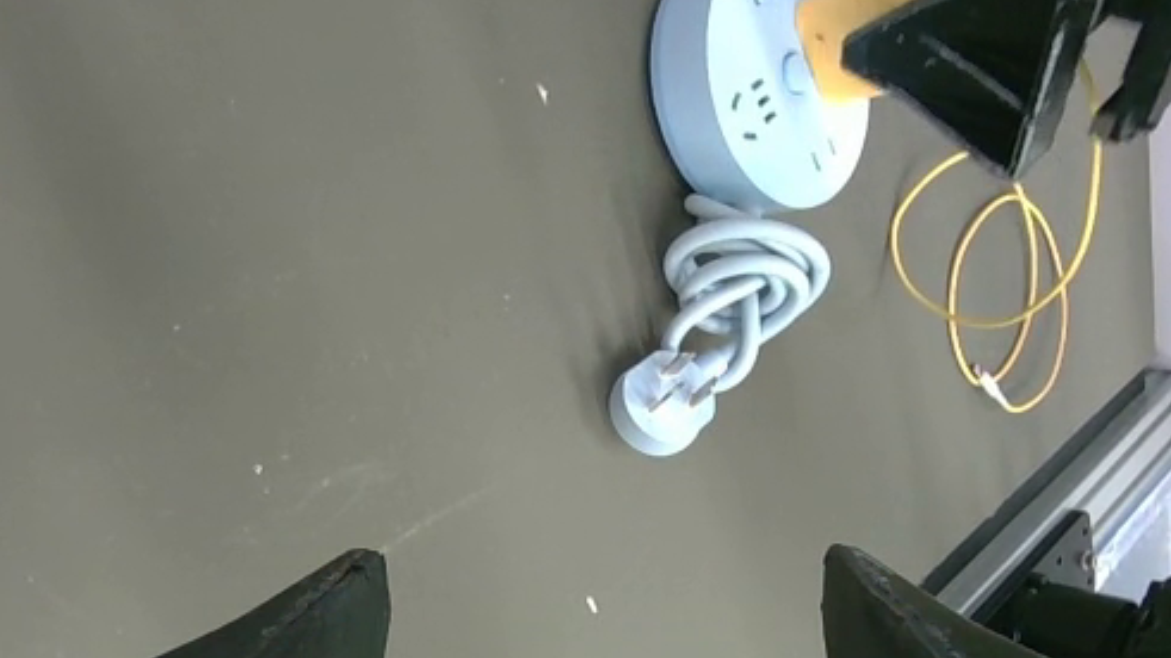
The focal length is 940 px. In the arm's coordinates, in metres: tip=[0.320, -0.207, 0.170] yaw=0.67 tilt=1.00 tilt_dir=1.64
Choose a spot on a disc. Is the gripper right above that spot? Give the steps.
Disc: at (742, 82)
Spot straight below the gripper: (253, 479)
Gap right in the image ≈ 0.168 m
Gap up in the image ≈ 0.132 m
Image right, in the arm's axes = (cos(yaw), sin(yaw)) = (cos(0.67), sin(0.67)) = (0.784, 0.621)
Image up, in the arm's axes = (-sin(yaw), cos(yaw)) = (-0.621, 0.784)
Move = gap right * image right + gap up * image up = 0.168 * (0.784, 0.621) + 0.132 * (-0.621, 0.784) = (0.050, 0.208) m
Goal = tip + move = (0.320, -0.207) + (0.050, 0.208) = (0.370, 0.001) m
Distance to move = sqrt(0.050^2 + 0.208^2) = 0.214 m
Lined up (within 0.02 m)? 0.214 >= 0.02, so no
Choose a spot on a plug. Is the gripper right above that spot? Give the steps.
Plug: at (874, 10)
Spot straight below the gripper: (253, 479)
Gap right in the image ≈ 0.204 m
Gap up in the image ≈ 0.156 m
Image right, in the arm's axes = (cos(yaw), sin(yaw)) = (cos(0.67), sin(0.67)) = (0.784, 0.621)
Image up, in the arm's axes = (-sin(yaw), cos(yaw)) = (-0.621, 0.784)
Move = gap right * image right + gap up * image up = 0.204 * (0.784, 0.621) + 0.156 * (-0.621, 0.784) = (0.063, 0.249) m
Goal = tip + move = (0.320, -0.207) + (0.063, 0.249) = (0.383, 0.042) m
Distance to move = sqrt(0.063^2 + 0.249^2) = 0.257 m
Lined up (within 0.02 m)? 0.257 >= 0.02, so no
